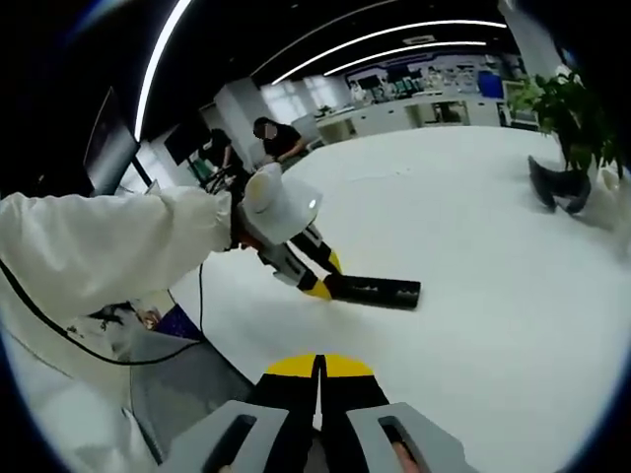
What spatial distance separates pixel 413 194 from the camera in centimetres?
42.2

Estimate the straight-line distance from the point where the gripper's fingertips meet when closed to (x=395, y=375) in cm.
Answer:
12.9

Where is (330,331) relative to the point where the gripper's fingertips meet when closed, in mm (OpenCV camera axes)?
(8, 53, 145)

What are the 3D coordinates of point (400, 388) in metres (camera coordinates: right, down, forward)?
(0.091, 0.147, 0.177)

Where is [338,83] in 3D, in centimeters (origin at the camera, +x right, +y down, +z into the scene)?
(55.5, -431.7, 395.1)

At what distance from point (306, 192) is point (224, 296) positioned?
350 millimetres

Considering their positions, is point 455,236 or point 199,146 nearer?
point 455,236

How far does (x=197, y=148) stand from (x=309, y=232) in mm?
1923

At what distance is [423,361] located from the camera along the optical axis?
18.8 cm

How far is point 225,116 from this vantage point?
2.863 meters

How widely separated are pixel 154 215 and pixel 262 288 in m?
0.267

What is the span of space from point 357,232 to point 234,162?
2.308m

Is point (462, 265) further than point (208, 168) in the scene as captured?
No

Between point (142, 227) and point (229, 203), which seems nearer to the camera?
point (142, 227)

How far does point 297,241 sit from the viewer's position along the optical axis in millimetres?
295

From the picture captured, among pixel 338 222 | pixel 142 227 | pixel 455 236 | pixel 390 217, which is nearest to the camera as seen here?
pixel 142 227

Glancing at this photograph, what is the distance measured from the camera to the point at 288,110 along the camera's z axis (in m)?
3.735

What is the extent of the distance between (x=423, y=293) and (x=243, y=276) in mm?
387

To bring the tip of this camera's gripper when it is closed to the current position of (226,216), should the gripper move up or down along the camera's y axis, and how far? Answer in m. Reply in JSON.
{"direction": "up", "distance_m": 0.098}

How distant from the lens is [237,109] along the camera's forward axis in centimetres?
268.0

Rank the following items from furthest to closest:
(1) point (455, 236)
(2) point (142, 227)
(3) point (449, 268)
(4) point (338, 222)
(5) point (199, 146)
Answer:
1. (5) point (199, 146)
2. (4) point (338, 222)
3. (1) point (455, 236)
4. (3) point (449, 268)
5. (2) point (142, 227)

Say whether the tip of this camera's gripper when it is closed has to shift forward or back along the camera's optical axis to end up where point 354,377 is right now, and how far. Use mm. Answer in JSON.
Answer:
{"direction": "back", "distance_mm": 51}

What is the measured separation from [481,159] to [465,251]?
1.296 ft

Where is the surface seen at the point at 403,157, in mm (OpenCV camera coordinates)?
(292, -323, 603)

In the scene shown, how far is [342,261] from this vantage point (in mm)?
366

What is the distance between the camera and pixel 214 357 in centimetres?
30.7

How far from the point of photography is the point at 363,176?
1.961 feet
